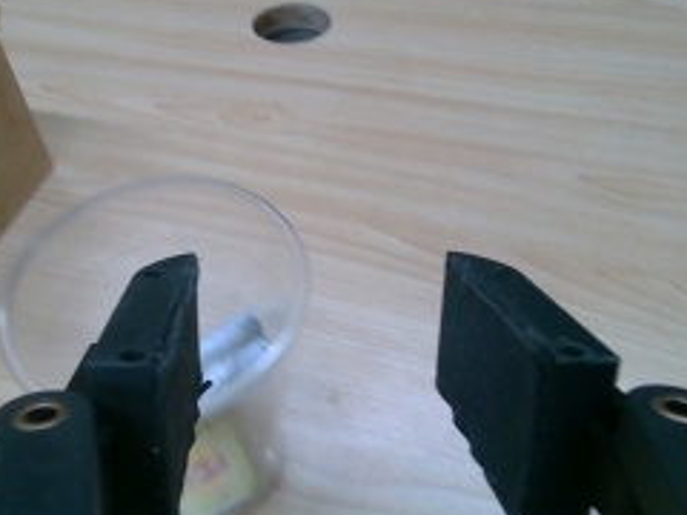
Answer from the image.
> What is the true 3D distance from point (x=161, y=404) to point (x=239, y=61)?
approximately 32.0 cm
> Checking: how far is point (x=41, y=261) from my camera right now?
approximately 14.3 cm
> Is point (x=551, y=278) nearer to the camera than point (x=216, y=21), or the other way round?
point (x=551, y=278)
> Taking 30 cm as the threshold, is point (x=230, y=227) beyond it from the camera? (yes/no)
no
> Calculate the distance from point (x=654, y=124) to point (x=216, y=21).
approximately 25.6 cm
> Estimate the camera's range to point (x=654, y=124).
approximately 32.6 cm
